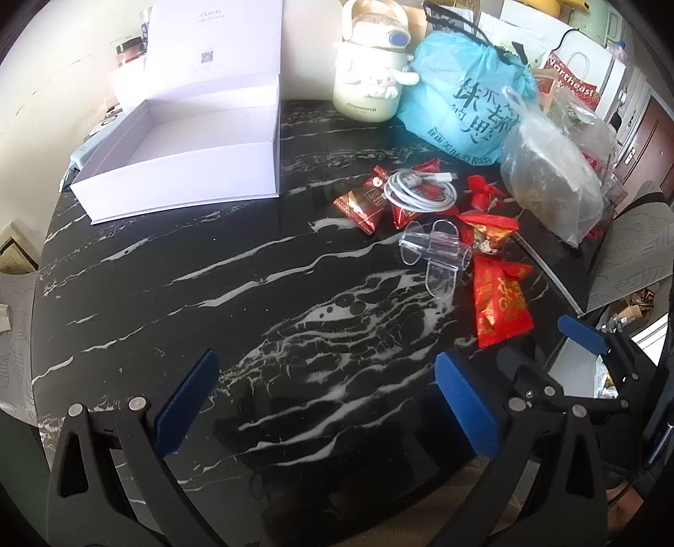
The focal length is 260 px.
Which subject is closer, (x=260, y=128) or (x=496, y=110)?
(x=496, y=110)

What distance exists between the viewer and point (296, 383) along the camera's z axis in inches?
5.81

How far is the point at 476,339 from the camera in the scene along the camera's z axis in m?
0.170

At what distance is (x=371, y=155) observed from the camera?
0.917 feet

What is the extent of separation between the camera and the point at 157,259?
0.184 metres

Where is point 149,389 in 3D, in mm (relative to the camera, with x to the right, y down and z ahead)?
(-122, 81, 131)

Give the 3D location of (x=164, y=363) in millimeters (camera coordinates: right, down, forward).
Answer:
(-112, 63, 143)

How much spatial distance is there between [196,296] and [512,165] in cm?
37.7

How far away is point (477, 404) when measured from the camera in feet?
0.223

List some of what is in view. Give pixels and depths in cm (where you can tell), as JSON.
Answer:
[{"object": "bench", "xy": [211, 295], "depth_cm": 17.3}, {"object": "coiled white charging cable", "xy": [421, 189]}, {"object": "white rectangular cardboard box", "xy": [181, 168], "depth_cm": 18.0}]

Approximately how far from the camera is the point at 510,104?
19.6 centimetres

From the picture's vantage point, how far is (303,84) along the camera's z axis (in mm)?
329

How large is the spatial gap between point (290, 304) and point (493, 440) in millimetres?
146

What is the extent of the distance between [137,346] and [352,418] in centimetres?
15.7

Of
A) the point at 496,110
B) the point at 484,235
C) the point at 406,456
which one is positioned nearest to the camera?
the point at 406,456

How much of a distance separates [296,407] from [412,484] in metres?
0.092

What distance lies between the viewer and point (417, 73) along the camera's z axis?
23.9 centimetres

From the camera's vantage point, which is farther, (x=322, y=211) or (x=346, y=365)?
(x=322, y=211)
